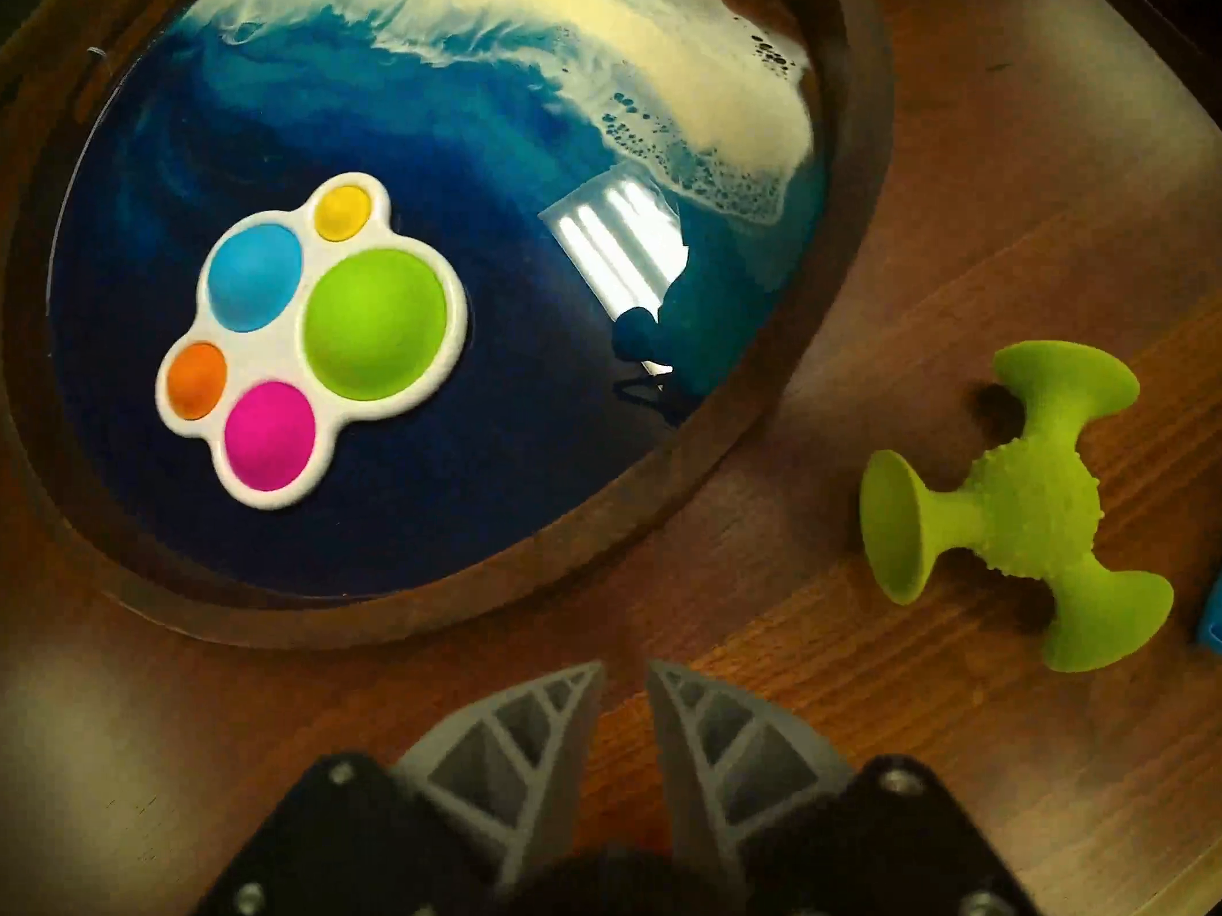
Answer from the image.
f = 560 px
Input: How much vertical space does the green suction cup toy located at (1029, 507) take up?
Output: Its top is 4.6 centimetres up.
